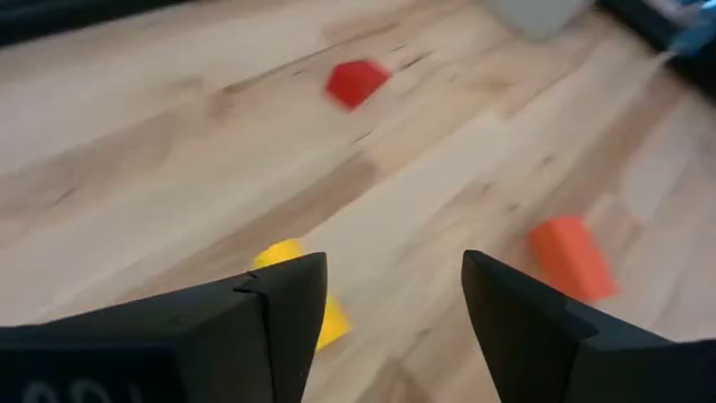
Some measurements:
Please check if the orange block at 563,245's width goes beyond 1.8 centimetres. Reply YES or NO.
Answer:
YES
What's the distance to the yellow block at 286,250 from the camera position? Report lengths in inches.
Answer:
Roughly 8.1 inches
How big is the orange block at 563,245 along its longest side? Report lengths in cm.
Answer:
Roughly 6.0 centimetres
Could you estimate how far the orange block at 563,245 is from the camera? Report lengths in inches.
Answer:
Roughly 10.1 inches
